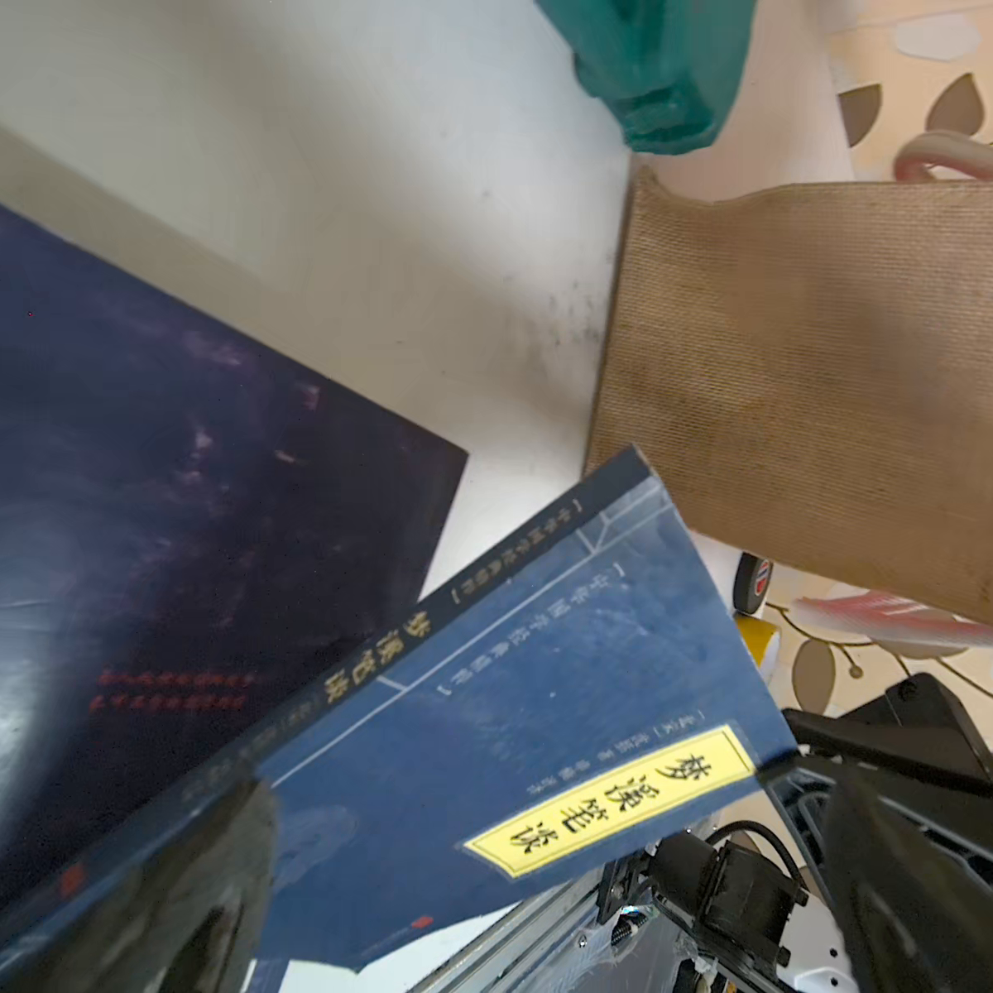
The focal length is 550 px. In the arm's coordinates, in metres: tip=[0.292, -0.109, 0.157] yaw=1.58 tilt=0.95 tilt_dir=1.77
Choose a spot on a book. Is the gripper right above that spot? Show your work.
Book: at (114, 522)
Where the gripper would land: (357, 685)
Error right in the picture ≈ -0.023 m
Error up in the picture ≈ 0.032 m
Picture right, in the arm's axes = (cos(yaw), sin(yaw)) = (cos(1.58), sin(1.58)) = (-0.009, 1.000)
Picture up, in the arm's axes = (-sin(yaw), cos(yaw)) = (-1.000, -0.009)
Move = error right × picture right + error up × picture up = -0.023 × (-0.009, 1.000) + 0.032 × (-1.000, -0.009) = (-0.032, -0.023) m
New position = tip + move = (0.292, -0.109) + (-0.032, -0.023) = (0.260, -0.132) m
Distance to move = √((-0.032)² + (-0.023)²) = 0.039 m
Lined up (within 0.02 m)? 0.039 ≥ 0.02, so no
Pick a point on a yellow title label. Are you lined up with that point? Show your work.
Yellow title label: at (698, 763)
Where the gripper would land: (357, 685)
Error right in the picture ≈ 0.079 m
Error up in the picture ≈ -0.050 m
Picture right, in the arm's axes = (cos(yaw), sin(yaw)) = (cos(1.58), sin(1.58)) = (-0.009, 1.000)
Picture up, in the arm's axes = (-sin(yaw), cos(yaw)) = (-1.000, -0.009)
Move = error right × picture right + error up × picture up = 0.079 × (-0.009, 1.000) + (-0.050) × (-1.000, -0.009) = (0.049, 0.079) m
New position = tip + move = (0.292, -0.109) + (0.049, 0.079) = (0.341, -0.030) m
Distance to move = √(0.049² + 0.079²) = 0.093 m
Lined up (within 0.02 m)? 0.093 ≥ 0.02, so no
